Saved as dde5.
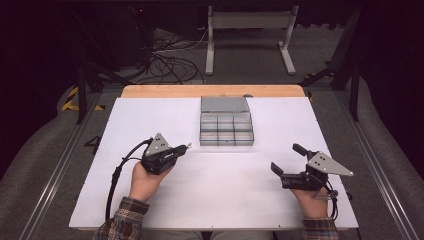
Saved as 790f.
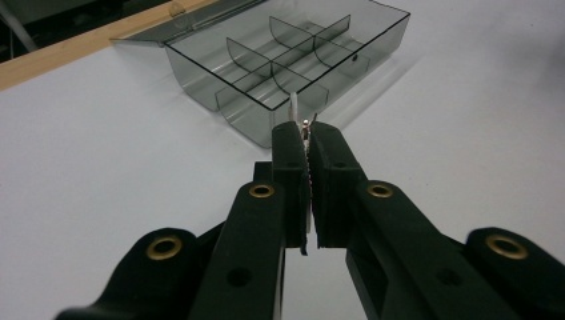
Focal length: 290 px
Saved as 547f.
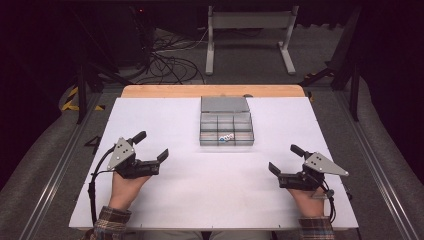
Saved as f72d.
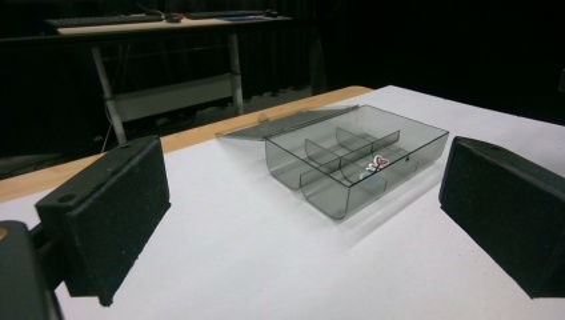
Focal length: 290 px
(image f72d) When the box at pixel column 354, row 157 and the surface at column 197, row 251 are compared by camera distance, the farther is the box at pixel column 354, row 157.
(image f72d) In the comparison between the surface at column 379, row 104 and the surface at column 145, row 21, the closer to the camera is the surface at column 379, row 104.
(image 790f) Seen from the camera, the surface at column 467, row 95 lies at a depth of 25.5cm.
